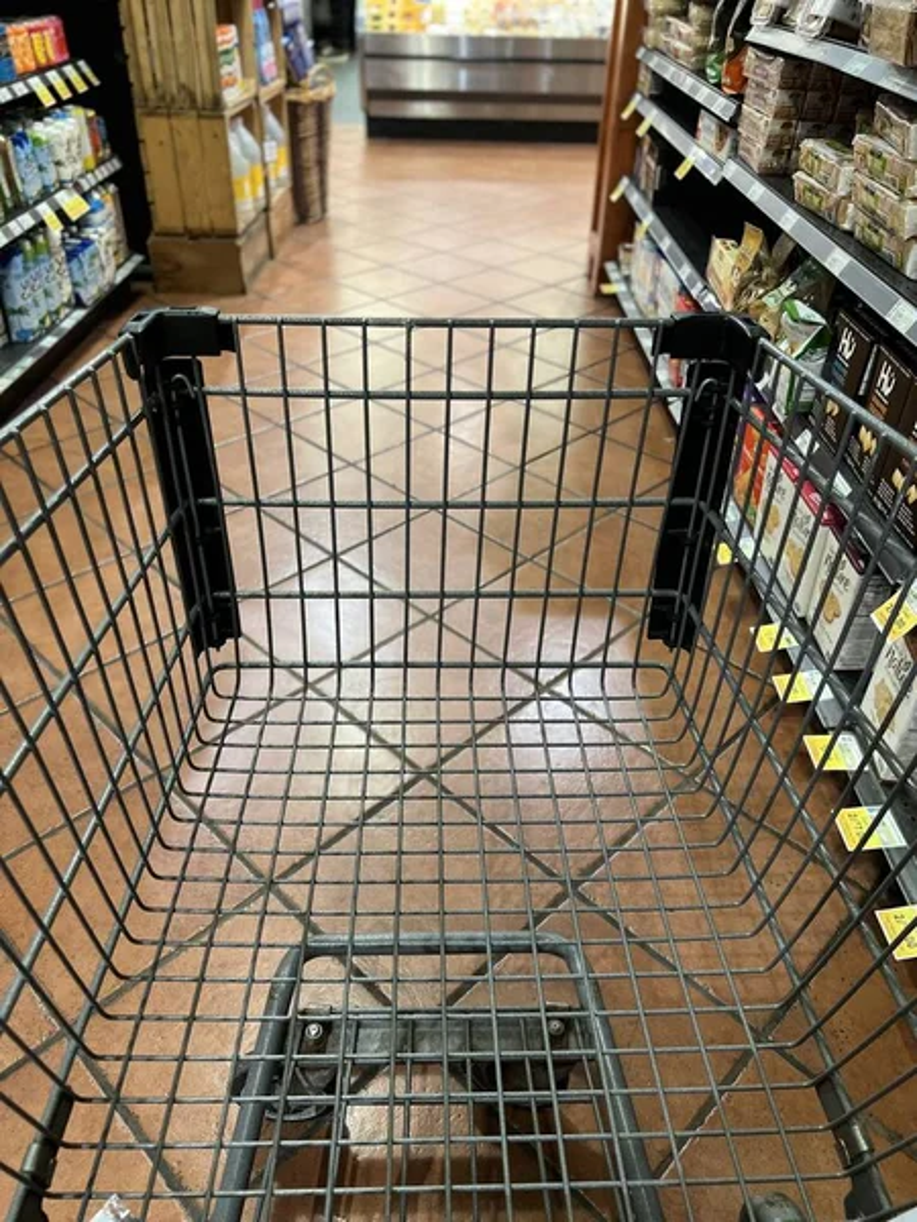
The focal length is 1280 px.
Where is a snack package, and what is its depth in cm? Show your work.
Position in the image: (846, 599)
Edges: (842, 516), (846, 669)
Size in pixels = √((846 - 842)² + (669 - 516)²) = 153 px
True size ≈ 17.0 cm
Depth = focal length · true size / size in pixels = 1280 · 17.0 / 153 = 142.2 cm
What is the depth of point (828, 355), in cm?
157.4
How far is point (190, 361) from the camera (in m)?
1.129
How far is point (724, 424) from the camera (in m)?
1.173
